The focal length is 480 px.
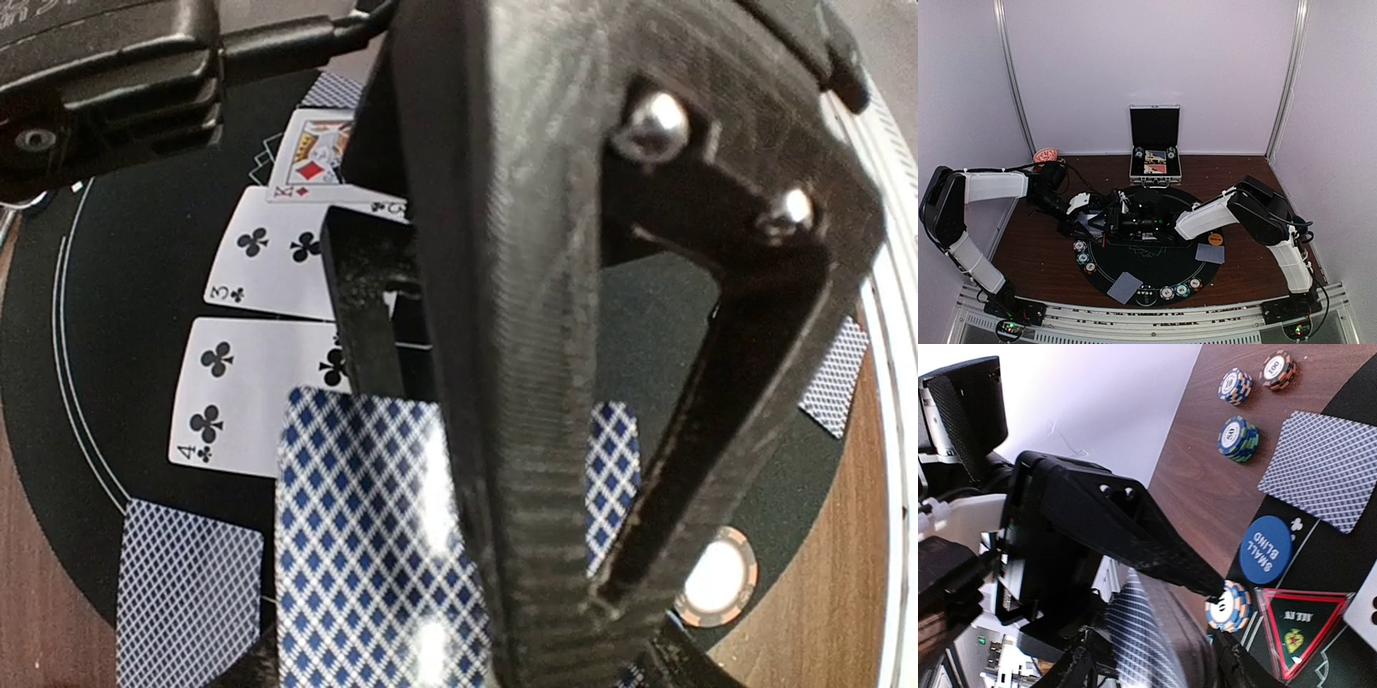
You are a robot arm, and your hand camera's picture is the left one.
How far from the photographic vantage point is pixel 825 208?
41 mm

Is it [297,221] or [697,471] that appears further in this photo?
[297,221]

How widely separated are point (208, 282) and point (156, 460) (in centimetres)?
7.9

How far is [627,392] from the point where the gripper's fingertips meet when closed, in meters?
0.115

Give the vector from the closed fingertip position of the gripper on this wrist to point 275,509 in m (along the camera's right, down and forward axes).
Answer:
(-0.074, 0.003, 0.069)

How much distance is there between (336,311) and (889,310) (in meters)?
0.293

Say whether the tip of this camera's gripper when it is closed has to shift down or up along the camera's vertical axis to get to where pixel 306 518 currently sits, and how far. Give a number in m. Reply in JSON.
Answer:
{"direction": "up", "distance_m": 0.029}

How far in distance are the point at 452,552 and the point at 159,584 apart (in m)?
0.151

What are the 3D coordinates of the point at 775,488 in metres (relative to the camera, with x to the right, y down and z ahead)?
(0.129, 0.055, 0.173)

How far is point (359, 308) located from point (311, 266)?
0.106 meters

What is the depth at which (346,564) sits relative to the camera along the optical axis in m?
0.066

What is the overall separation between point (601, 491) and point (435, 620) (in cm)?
3.4

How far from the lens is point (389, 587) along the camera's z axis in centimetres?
6.8

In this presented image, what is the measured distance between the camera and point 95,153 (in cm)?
6.3

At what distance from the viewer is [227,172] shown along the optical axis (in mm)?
207

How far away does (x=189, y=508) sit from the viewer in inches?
6.28

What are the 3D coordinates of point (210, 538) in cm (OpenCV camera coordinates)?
(-9.9, 6.8, 15.6)

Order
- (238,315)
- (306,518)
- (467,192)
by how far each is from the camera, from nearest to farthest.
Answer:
(467,192), (306,518), (238,315)

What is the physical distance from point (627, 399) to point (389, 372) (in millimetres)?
113

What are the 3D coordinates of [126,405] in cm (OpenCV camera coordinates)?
(-14.8, 2.0, 17.0)

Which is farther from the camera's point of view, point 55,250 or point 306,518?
point 55,250

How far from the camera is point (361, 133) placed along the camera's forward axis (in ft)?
0.230

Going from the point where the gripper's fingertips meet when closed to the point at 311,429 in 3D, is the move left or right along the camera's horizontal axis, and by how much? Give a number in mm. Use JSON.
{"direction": "left", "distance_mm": 25}

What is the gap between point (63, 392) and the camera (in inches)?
6.65

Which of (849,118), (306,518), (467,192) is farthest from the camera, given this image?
(849,118)

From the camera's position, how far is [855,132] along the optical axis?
0.827ft

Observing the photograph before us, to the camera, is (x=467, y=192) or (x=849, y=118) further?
(x=849, y=118)
